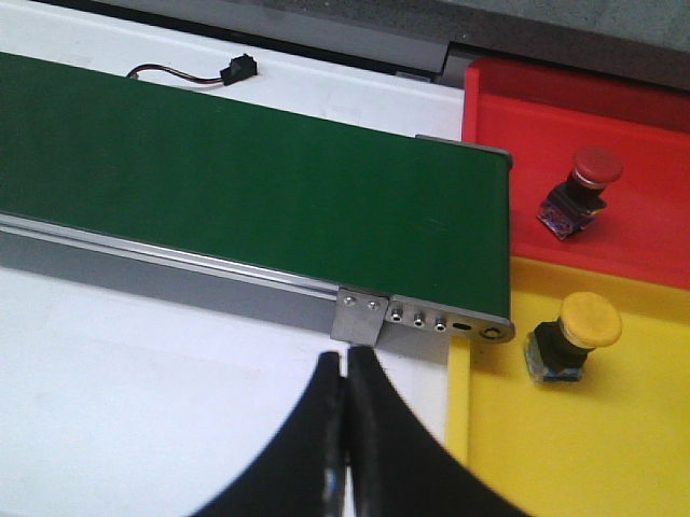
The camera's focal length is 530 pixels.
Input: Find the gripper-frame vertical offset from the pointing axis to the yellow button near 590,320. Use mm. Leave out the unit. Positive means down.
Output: 88
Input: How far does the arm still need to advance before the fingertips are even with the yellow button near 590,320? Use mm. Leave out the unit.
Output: 196
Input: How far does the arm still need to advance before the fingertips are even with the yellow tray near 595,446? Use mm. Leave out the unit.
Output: 191
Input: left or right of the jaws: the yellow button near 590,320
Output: right
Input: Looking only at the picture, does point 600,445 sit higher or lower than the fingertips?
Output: lower
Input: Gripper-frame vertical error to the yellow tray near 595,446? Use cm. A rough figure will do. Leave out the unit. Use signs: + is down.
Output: 18
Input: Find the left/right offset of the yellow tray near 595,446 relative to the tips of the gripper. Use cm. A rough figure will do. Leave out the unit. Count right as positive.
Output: 16
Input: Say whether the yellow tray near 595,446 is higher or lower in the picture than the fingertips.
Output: lower
